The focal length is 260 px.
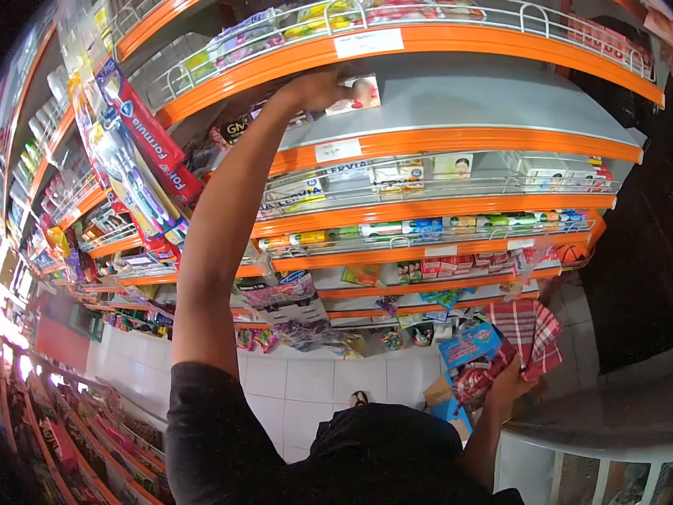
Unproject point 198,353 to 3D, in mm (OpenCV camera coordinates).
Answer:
(-133, 94, 207)

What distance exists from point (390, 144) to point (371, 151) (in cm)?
3.1

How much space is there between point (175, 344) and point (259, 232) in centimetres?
35.7

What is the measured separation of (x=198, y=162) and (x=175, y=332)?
0.614 meters

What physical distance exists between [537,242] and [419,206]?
48.9 centimetres

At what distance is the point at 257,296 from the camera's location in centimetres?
73.1

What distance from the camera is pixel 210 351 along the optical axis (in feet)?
0.702

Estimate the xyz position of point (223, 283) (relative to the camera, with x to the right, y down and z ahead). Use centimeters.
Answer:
(-11.9, 3.1, 25.2)

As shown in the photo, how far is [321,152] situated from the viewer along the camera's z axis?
1.187ft

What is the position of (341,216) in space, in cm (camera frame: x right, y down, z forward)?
(0.9, -7.0, 49.9)

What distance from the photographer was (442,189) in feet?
1.361

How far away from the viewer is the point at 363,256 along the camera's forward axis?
611 mm

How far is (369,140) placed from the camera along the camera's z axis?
1.111 feet

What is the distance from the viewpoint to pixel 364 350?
1265mm

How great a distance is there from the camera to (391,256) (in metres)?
0.591

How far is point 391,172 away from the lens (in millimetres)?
420

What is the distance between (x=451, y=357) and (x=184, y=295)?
1.046 m
